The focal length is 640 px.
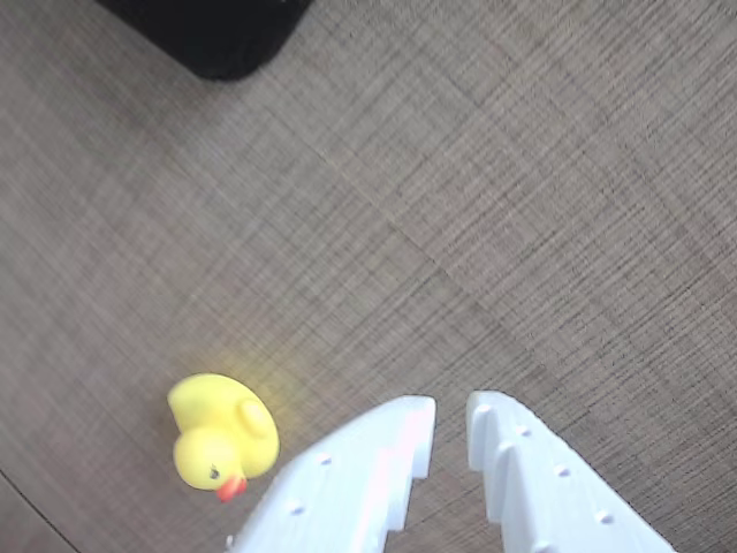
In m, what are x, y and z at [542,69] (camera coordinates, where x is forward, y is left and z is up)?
(0.133, -0.029, 0.045)

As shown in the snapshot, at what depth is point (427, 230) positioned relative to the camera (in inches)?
6.14

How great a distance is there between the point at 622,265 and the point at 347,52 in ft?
0.275

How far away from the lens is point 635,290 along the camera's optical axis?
0.150 m

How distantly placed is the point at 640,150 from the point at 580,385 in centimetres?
6.7

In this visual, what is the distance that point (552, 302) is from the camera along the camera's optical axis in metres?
0.157

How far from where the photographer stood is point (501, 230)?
15.2 centimetres

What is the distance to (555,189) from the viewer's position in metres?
0.144

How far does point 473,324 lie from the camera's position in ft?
0.540

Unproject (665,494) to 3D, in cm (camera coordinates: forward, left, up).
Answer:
(17.7, -8.1, -7.1)

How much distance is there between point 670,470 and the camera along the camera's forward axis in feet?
0.565

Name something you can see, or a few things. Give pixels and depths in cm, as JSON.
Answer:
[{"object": "table", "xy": [553, 230], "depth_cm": 14.9}]

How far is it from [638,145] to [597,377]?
64 mm

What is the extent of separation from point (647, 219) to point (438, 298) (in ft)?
0.189

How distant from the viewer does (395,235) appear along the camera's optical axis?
0.159 metres
